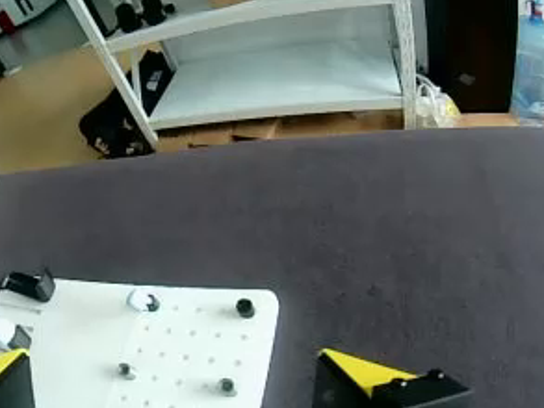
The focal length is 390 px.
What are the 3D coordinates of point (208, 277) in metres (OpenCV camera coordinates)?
(-0.052, 0.061, 0.320)

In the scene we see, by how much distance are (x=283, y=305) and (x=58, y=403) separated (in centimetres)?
19.8

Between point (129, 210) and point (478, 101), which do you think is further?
point (478, 101)

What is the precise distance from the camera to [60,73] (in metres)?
2.874

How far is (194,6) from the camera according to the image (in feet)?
4.402

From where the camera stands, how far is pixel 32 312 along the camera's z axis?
31.8 centimetres

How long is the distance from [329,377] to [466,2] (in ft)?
4.974

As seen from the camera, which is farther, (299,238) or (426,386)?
(299,238)

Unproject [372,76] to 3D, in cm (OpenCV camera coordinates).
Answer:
(42.7, -51.4, 152.2)

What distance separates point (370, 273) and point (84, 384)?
0.240m

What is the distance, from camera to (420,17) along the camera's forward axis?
1506 millimetres

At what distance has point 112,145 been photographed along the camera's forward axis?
67.58 inches

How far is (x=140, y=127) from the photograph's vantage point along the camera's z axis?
1.678 metres

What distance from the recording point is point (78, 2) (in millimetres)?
1214

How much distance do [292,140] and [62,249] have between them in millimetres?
276

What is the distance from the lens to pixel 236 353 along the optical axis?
26.4 centimetres

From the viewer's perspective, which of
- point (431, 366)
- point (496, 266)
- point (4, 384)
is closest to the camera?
point (4, 384)

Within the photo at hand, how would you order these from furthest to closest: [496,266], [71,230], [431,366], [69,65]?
[69,65], [71,230], [496,266], [431,366]

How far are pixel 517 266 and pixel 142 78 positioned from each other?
6.142ft

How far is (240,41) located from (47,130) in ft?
4.528

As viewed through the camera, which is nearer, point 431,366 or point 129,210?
point 431,366

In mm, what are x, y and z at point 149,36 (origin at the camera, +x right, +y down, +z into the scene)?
(-432, -640, 1331)

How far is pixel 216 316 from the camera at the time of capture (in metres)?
0.286
